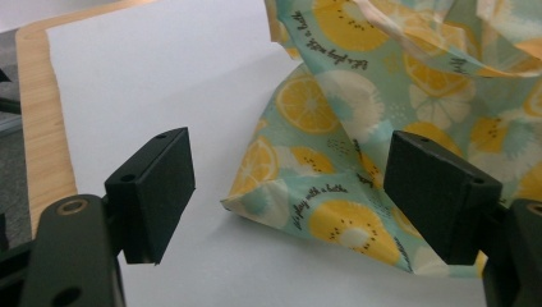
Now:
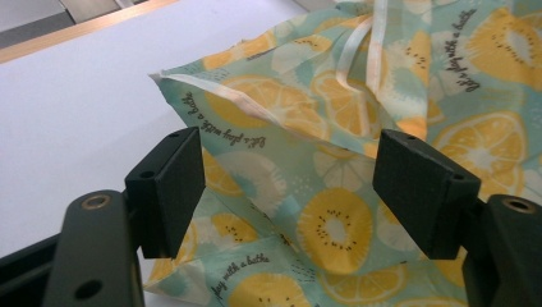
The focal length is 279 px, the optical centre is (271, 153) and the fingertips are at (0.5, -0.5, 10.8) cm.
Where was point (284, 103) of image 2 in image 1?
[402, 13]
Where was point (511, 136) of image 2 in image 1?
out of view
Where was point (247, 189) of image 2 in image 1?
[342, 112]
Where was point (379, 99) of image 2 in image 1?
[493, 24]
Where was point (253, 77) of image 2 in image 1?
out of view
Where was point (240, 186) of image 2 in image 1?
[336, 109]
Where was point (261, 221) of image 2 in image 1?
[339, 158]
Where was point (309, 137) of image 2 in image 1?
[424, 49]
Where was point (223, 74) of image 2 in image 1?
out of view
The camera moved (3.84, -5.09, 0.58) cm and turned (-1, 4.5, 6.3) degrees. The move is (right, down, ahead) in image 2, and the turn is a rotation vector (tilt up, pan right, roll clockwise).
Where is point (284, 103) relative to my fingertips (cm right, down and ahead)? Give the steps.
Match in image 1: (402, 13)
Lens distortion: small
Without the rotation = (402, 13) rotated by (1, -4.5, -6.3) degrees = (361, -1)
Parallax in y = -1 - 103 = -104 px
Pixels from centre = -1 - 153 = -154 px
Depth = (focal length × move down - pixels from centre × move ahead) / parallax = (279 × (-5.09) - (-154) × 0.58) / (-104) = (-1420.11 - (-89.32)) / (-104) = -1330.79 / (-104) = 12.8 cm
Right of the camera = (x - centre x) × depth / focal length = (284 - 271) × 12.8 / 279 = 0.6 cm
Down from the camera = (y - centre y) × depth / focal length = (103 - 153) × 12.8 / 279 = -2.3 cm
Offset = (right, down, depth) - fingertips = (0.6, -2.3, 12.8) - (0.5, -0.5, 10.8) = (0.1, -1.8, 2.0) cm
Between the fingers? no
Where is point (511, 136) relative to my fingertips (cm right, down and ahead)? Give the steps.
Match in image 1: out of view, so can't triangulate
Depth ≈ 13.1 cm
Right of the camera ≈ 11.5 cm
Down from the camera ≈ -0.8 cm
Offset = (right, down, depth) - fingertips = (11.5, -0.8, 13.1) - (0.5, -0.5, 10.8) = (11.0, -0.3, 2.3) cm
Between the fingers? no
